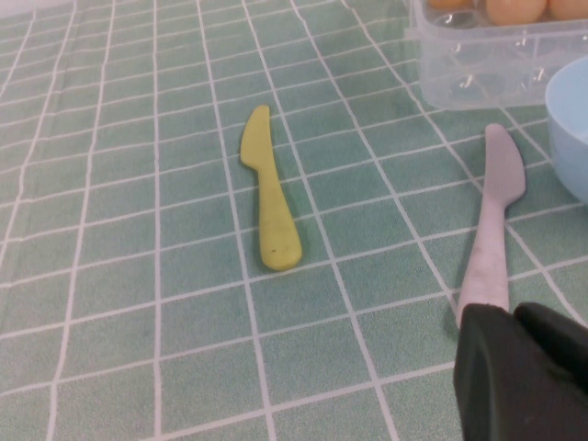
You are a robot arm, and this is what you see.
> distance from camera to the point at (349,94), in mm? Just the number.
453
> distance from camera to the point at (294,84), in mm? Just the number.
479
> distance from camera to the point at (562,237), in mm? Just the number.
305
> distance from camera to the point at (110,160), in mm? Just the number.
436
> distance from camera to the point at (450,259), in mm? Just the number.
304
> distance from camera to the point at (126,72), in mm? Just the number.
551
